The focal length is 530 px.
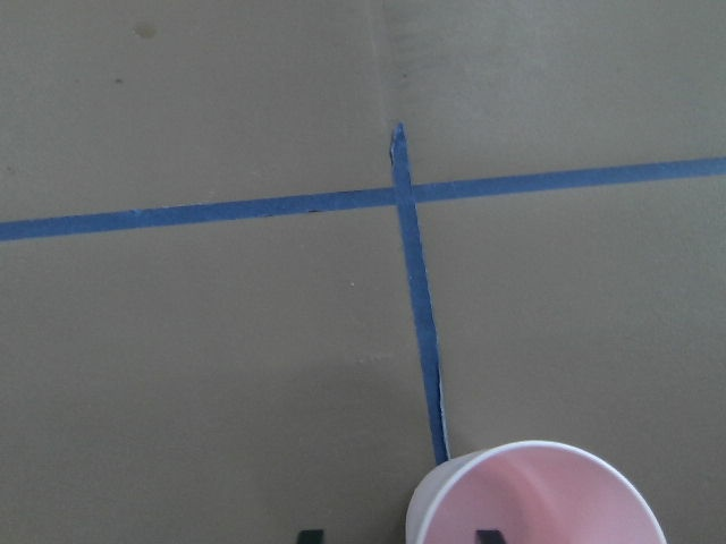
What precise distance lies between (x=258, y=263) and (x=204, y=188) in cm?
4.8

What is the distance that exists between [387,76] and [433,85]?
0.026 meters

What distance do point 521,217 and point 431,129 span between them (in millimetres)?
67

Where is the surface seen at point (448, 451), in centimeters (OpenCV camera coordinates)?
(3.9, 8.0, 24.0)

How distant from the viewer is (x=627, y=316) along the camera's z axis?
262 millimetres

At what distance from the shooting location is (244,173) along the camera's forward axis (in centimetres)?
27.0

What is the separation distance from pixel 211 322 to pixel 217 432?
0.050 metres

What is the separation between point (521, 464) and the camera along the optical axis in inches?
8.97

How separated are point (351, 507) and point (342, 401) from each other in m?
0.045

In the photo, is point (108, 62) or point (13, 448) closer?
point (13, 448)

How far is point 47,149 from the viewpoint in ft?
0.877

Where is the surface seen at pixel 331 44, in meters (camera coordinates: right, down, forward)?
(-0.018, -0.129, 0.294)

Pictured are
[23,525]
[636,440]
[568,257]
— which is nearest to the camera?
[23,525]

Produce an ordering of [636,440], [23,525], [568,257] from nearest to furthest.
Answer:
[23,525]
[636,440]
[568,257]

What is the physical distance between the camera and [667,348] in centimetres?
25.9

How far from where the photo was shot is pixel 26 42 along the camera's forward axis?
283 millimetres

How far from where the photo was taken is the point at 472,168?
279mm

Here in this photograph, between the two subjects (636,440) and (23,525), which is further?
(636,440)

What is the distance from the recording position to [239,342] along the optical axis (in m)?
0.248

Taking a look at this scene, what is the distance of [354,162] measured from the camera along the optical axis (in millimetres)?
276

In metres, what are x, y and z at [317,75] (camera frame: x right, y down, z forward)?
(-0.025, -0.109, 0.288)

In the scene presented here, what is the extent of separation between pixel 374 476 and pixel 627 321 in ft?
0.476
